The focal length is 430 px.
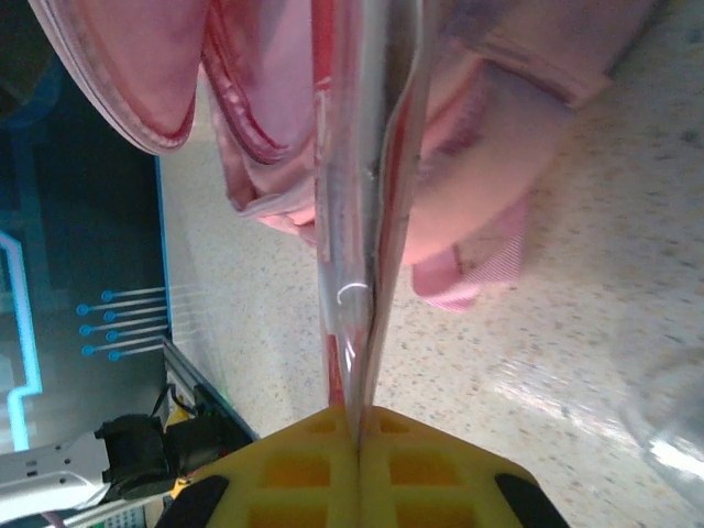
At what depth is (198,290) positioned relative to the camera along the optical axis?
0.600 metres

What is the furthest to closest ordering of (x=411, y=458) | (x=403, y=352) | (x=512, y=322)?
(x=403, y=352) → (x=512, y=322) → (x=411, y=458)

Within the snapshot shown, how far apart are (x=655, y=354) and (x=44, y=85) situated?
82.3 cm

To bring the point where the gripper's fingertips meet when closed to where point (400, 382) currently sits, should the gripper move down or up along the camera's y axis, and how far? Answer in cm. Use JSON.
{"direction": "down", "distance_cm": 3.7}

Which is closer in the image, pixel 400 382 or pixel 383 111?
pixel 383 111

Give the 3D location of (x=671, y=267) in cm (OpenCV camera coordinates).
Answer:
(11.0, 0.0, 14.7)

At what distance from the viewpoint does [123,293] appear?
0.760 metres

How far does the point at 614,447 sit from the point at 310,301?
231mm

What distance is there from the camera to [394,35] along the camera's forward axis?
6.9cm

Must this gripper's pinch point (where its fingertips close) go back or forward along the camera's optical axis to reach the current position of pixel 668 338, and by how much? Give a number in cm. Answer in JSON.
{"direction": "forward", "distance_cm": 5.7}

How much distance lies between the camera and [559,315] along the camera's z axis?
0.182 metres

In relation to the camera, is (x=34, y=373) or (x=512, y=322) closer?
(x=512, y=322)

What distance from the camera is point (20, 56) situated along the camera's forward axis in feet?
0.505

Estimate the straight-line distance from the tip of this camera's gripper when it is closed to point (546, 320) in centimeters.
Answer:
12.6

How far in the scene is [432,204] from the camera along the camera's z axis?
0.178 metres

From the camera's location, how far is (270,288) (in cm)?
40.9

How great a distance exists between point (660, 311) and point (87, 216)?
79.0 centimetres

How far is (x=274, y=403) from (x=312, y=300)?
14.6cm

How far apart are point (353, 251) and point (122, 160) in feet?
2.554

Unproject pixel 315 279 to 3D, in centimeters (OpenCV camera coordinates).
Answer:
(-3.0, 0.9, 34.1)

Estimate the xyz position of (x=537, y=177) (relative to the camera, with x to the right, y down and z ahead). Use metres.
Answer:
(0.078, -0.039, 0.183)

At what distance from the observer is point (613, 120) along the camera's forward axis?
6.18 inches

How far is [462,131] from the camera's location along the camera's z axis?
16.3cm

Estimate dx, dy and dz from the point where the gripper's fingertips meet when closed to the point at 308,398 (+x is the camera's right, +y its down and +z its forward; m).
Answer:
(-0.040, 0.078, 0.278)

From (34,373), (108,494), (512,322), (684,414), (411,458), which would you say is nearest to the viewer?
(411,458)

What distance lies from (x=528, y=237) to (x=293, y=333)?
0.796ft

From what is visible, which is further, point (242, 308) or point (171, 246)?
point (171, 246)
